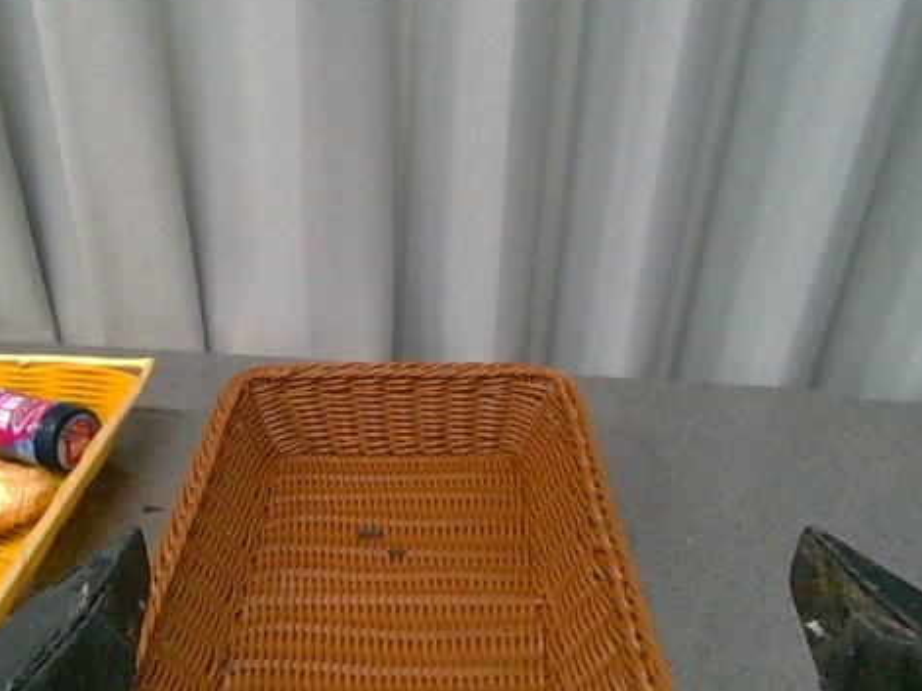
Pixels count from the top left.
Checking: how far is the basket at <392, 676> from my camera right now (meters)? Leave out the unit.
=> 0.403
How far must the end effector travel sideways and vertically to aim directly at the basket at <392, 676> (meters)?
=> 0.008 to the left; 0.269 down
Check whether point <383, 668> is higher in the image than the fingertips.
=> no
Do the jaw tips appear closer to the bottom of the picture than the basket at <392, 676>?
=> no
